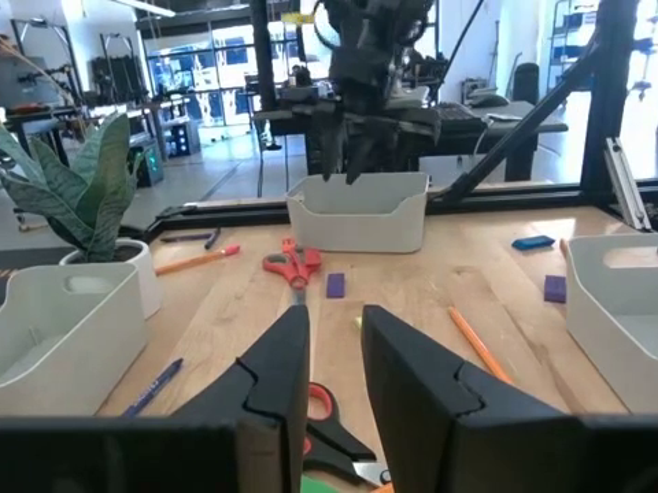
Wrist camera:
> Quick check: how far is the spot at x=555, y=434 from the spot at x=226, y=226 in cm? Return JSON.
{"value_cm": 75.2}
> For the spot at x=646, y=193 and the spot at x=96, y=167, whose distance to the camera is larger? Return JSON.
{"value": "spot at x=646, y=193"}
> For the log: distance between the spot at x=96, y=167 and the spot at x=95, y=138 in cm? Return JSON.
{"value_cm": 3.0}
> How far into the scene is the spot at x=555, y=434, counting from the camera in cm? Return JSON.
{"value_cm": 4.0}
> What's the distance to the spot at x=517, y=107 from the camera position in cm? Return JSON.
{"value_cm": 145.5}
> I'm trying to tell which is farther from the camera, the spot at x=95, y=138 or the spot at x=494, y=102. Return JSON.
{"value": "spot at x=494, y=102"}
> Calculate the distance from the spot at x=494, y=102 to the spot at x=517, y=107. In cm, please. Return JSON.
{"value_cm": 11.0}
